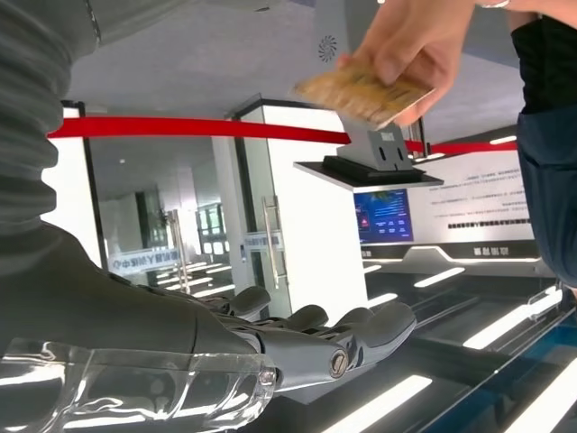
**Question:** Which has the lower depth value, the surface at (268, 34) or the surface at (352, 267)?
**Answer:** the surface at (268, 34)

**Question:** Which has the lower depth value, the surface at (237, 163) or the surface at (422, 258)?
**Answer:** the surface at (237, 163)

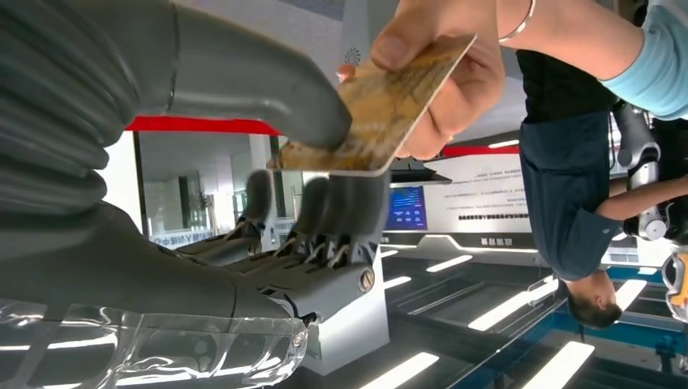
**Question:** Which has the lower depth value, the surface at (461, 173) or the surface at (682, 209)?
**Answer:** the surface at (682, 209)

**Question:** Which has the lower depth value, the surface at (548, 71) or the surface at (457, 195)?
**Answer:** the surface at (548, 71)

